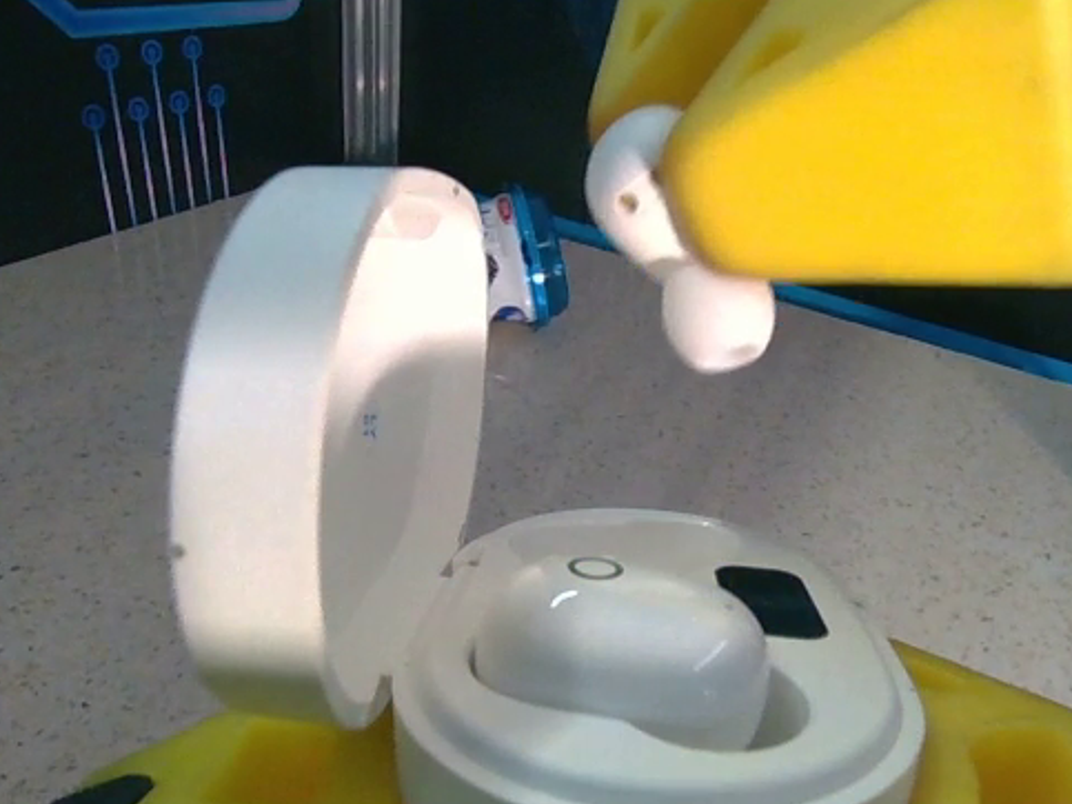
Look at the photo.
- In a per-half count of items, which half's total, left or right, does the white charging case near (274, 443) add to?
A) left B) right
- A
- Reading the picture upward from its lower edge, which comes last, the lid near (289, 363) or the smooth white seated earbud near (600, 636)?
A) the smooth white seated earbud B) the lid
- B
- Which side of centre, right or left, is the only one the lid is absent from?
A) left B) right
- B
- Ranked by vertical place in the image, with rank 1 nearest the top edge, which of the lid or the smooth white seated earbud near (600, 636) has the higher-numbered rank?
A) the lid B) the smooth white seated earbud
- B
